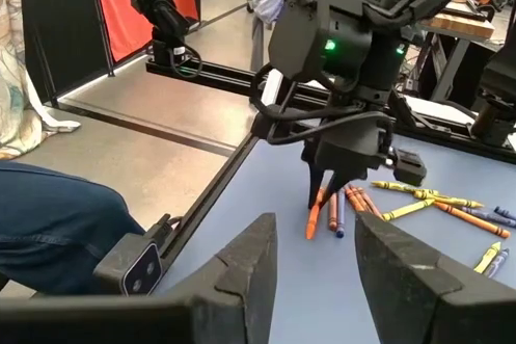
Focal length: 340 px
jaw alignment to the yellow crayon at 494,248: Right: 233 millimetres; down: 157 millimetres
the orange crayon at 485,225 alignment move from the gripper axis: Right: 240 millimetres; down: 146 millimetres
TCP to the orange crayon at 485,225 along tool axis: 267 millimetres
